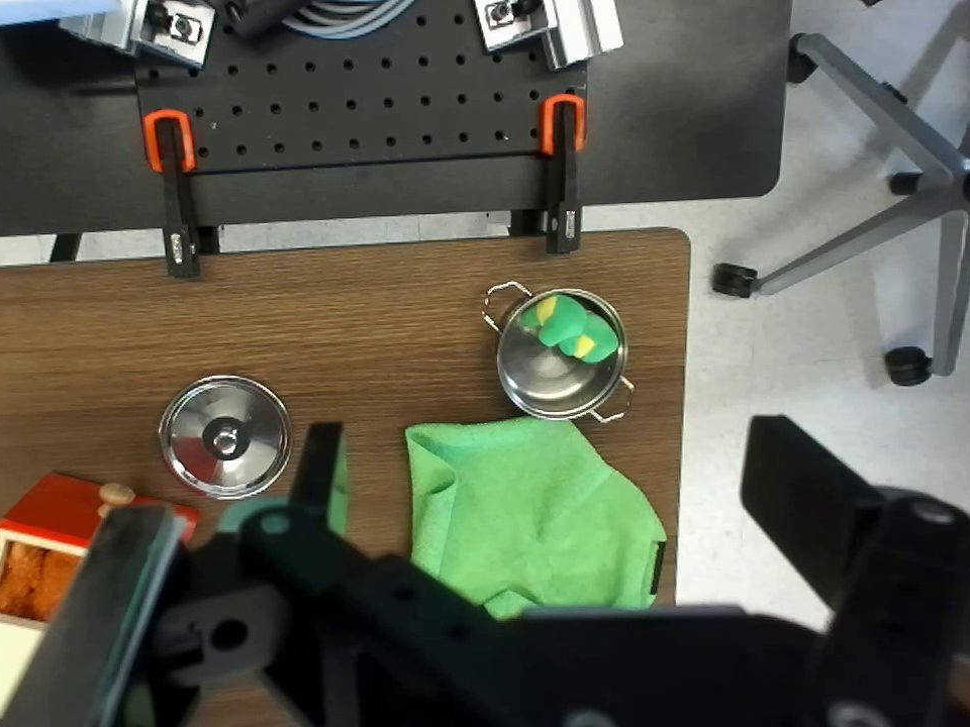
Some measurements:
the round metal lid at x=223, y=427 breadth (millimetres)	93
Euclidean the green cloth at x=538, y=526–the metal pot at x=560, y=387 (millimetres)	115
